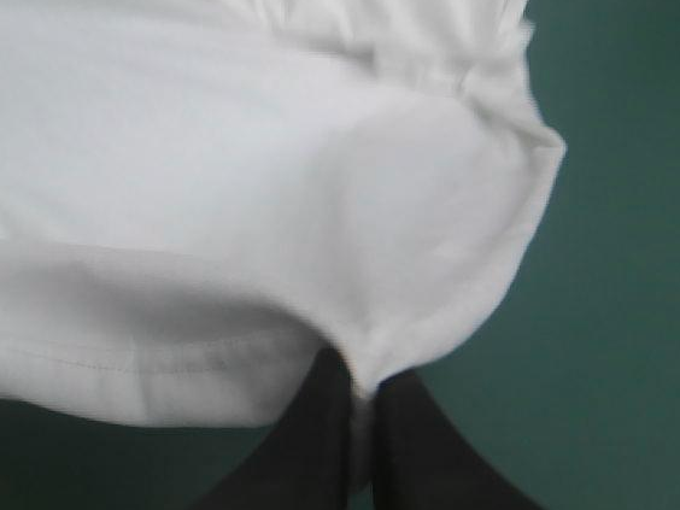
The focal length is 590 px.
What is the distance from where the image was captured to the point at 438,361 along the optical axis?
1.326ft

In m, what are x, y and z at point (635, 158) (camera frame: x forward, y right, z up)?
(0.435, 0.218, 0.071)

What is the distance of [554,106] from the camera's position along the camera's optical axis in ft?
1.463

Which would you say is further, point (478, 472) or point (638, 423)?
point (638, 423)

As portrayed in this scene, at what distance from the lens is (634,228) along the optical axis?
42.3 centimetres

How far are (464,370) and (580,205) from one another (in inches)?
5.79

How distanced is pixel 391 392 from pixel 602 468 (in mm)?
348

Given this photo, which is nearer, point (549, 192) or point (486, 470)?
point (486, 470)

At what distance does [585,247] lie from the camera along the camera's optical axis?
0.420 m

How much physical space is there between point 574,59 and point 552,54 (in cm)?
1.7

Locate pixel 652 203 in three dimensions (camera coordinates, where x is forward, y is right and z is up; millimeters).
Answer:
(427, 226, 38)

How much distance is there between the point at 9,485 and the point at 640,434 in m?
0.403

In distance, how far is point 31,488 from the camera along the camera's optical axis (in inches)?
15.15

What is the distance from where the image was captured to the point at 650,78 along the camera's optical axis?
0.449 m

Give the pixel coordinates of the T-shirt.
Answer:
(211, 177)

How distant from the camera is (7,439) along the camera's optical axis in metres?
0.394

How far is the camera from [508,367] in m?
0.403
